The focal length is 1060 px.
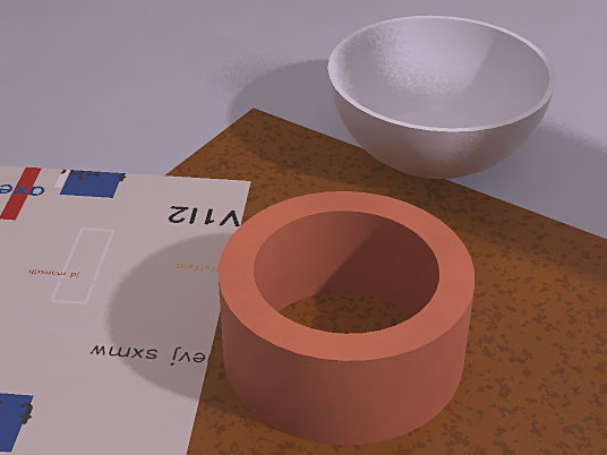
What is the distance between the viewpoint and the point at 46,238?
0.523m

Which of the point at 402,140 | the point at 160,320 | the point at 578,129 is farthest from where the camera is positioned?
the point at 578,129

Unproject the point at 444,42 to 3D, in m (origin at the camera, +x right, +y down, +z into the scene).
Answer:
(0.080, -0.105, 0.601)

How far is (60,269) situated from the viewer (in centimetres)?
50.4

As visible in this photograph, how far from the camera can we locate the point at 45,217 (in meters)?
0.535

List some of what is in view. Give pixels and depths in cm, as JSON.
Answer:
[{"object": "bowl", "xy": [439, 93], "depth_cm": 60.6}]

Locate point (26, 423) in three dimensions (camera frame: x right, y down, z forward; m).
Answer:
(-0.112, 0.080, 0.431)

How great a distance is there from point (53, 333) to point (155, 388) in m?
0.059

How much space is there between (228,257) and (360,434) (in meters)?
0.090

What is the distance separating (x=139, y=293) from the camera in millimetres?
491

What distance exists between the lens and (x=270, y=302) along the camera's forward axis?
0.472 meters

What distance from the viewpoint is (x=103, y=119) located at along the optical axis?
1.992 ft

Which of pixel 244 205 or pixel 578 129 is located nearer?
pixel 244 205

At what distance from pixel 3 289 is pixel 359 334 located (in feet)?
0.606

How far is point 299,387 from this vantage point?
0.407m

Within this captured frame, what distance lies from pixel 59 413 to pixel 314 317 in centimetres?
11.9

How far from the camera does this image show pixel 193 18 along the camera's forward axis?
702 millimetres
